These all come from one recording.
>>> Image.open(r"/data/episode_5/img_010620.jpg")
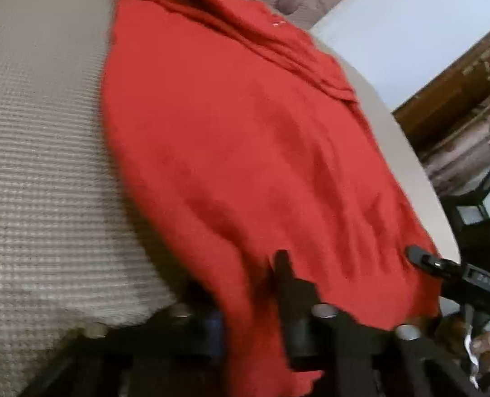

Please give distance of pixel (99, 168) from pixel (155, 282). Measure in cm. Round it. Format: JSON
{"result_cm": 6}
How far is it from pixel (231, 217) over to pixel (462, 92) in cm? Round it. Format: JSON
{"result_cm": 128}
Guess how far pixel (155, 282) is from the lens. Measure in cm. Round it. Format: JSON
{"result_cm": 10}
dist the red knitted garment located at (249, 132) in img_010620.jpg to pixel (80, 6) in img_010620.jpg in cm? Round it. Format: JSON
{"result_cm": 18}
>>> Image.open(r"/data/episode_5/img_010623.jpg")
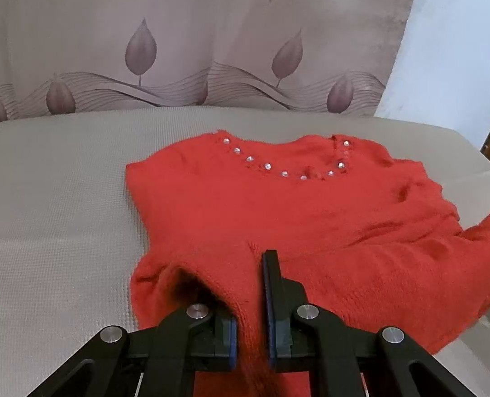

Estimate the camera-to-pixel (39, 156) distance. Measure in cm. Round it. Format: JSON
{"result_cm": 30}
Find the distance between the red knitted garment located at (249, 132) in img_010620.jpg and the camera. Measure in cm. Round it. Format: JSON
{"result_cm": 18}
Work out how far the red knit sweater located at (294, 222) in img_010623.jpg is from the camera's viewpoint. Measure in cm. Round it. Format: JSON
{"result_cm": 25}
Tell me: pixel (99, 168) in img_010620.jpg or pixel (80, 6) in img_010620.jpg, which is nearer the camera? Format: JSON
{"result": "pixel (99, 168) in img_010620.jpg"}
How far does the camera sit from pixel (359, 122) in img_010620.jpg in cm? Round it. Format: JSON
{"result_cm": 38}
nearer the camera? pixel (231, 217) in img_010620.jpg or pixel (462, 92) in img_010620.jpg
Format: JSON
{"result": "pixel (231, 217) in img_010620.jpg"}
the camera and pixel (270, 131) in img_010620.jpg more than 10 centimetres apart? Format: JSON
{"result": true}
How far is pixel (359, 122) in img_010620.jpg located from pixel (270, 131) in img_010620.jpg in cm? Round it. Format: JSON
{"result_cm": 24}
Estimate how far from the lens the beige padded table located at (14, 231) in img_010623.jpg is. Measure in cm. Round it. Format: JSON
{"result_cm": 21}
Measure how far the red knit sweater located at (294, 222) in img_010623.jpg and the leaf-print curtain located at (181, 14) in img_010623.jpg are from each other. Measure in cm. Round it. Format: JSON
{"result_cm": 33}
